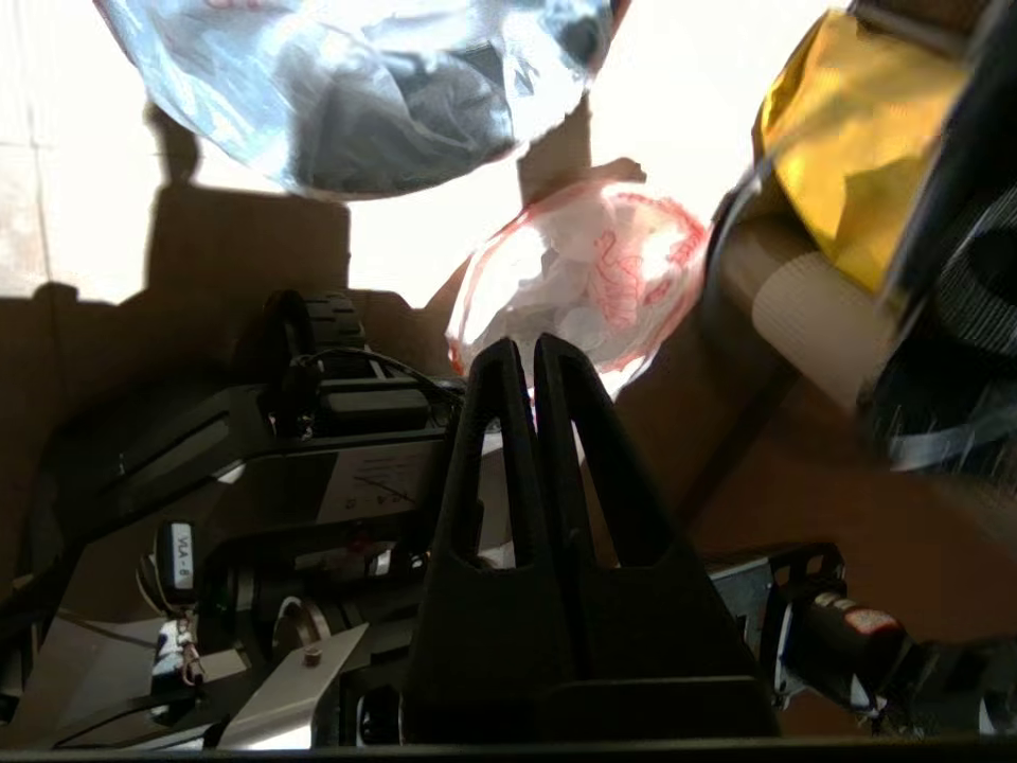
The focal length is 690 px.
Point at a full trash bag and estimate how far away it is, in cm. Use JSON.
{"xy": [593, 276], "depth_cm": 80.6}
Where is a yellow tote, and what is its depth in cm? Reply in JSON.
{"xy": [848, 137], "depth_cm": 79.6}
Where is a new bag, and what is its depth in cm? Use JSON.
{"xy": [265, 73], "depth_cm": 32.7}
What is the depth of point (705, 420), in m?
1.190
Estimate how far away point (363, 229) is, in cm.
70.3
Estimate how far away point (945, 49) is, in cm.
70.2
